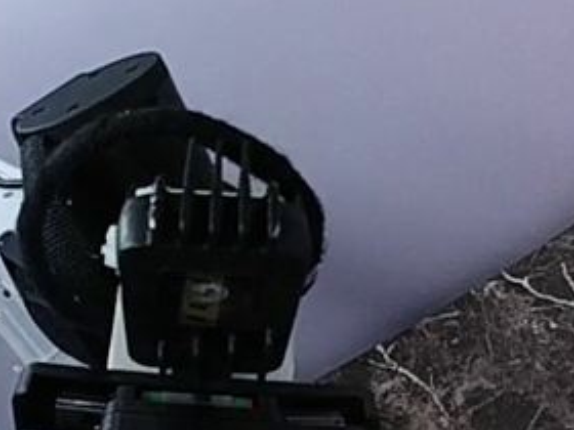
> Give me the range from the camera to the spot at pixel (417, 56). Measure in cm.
The camera is 72.6 cm from the spot at pixel (417, 56).
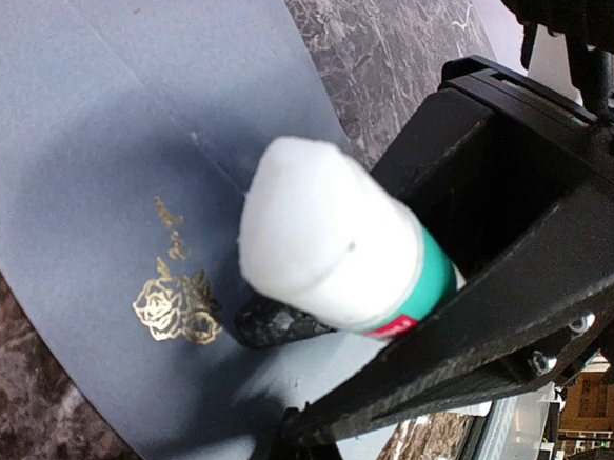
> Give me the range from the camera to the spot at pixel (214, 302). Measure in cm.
The camera is 8.2 cm from the spot at pixel (214, 302).
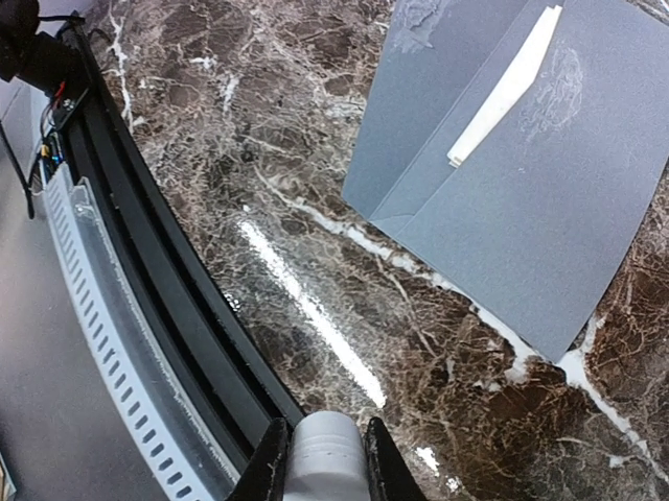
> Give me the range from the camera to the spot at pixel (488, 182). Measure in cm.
The camera is 15.1 cm from the spot at pixel (488, 182).
